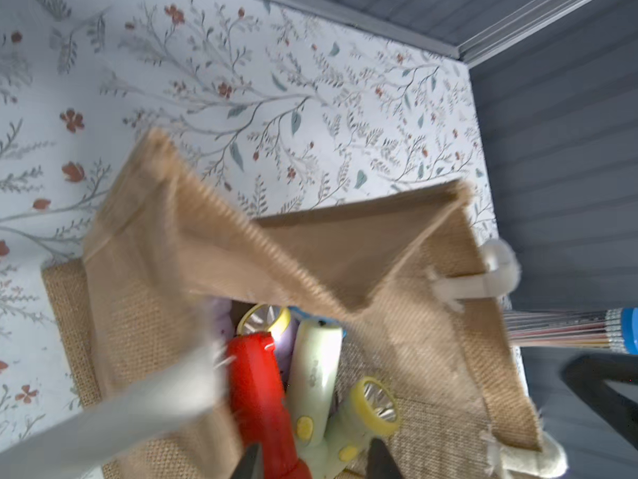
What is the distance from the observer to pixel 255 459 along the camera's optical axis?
8.3 cm

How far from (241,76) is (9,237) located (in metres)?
0.259

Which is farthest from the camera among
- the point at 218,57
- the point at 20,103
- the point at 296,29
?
the point at 296,29

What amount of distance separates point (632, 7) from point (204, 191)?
75.1 centimetres

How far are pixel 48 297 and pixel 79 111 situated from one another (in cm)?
14.2

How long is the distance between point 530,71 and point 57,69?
0.734 metres

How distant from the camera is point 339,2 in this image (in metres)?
0.530

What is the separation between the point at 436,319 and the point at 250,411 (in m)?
0.128

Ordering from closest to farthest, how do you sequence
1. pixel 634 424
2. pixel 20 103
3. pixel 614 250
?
pixel 634 424
pixel 20 103
pixel 614 250

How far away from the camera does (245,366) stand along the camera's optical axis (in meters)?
0.208

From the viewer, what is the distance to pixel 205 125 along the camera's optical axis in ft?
1.179

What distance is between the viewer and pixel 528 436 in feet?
0.730

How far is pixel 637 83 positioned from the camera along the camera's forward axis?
562 millimetres

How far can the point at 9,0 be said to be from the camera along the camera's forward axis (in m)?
0.272

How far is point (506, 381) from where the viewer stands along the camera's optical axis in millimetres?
215

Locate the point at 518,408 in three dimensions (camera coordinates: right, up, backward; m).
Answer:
(0.125, -0.100, -0.220)

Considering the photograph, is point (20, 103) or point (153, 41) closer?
point (20, 103)

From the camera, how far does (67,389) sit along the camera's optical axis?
25.7 centimetres

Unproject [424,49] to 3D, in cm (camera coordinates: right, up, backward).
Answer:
(18.6, 31.4, -64.6)

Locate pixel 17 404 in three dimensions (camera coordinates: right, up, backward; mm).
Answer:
(-213, -109, -239)

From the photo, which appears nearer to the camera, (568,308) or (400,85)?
(400,85)

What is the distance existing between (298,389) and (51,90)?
0.957 feet

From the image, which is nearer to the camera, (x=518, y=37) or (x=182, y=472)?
(x=182, y=472)
